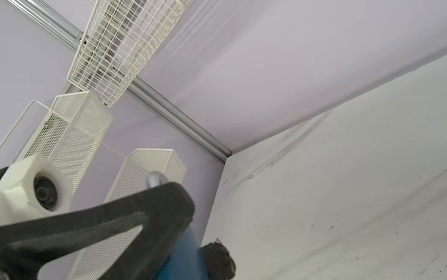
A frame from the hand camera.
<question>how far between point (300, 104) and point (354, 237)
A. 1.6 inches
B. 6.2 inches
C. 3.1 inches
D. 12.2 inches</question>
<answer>D</answer>
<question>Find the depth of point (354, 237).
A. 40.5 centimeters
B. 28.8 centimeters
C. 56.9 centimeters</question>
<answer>A</answer>
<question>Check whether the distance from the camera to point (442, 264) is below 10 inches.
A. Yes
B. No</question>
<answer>B</answer>
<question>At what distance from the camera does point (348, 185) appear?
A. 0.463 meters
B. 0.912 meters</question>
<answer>A</answer>
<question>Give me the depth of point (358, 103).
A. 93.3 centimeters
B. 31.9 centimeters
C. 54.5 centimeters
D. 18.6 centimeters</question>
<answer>C</answer>
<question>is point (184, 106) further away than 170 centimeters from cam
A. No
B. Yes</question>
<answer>A</answer>
